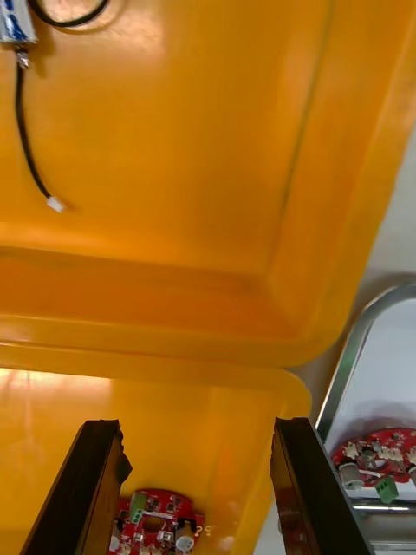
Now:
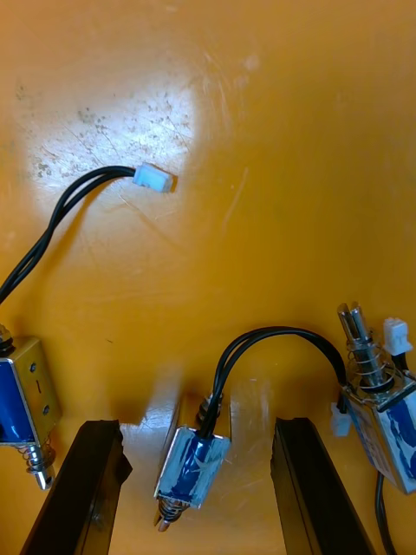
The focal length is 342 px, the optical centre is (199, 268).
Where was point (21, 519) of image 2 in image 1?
out of view
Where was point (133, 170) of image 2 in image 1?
out of view
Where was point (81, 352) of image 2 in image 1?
out of view
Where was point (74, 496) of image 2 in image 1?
on the gripper
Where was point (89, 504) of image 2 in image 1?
on the gripper
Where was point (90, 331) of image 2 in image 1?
out of view
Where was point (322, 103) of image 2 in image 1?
out of view
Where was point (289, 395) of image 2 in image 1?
out of view
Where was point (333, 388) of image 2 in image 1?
out of view
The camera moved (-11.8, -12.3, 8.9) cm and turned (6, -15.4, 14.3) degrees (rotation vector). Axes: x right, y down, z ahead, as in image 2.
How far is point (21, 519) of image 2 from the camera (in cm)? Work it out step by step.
Match in image 1: out of view, so can't triangulate
Depth ≈ 12.9 cm
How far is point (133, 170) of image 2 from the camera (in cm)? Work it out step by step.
Match in image 1: out of view, so can't triangulate
Depth ≈ 8.7 cm
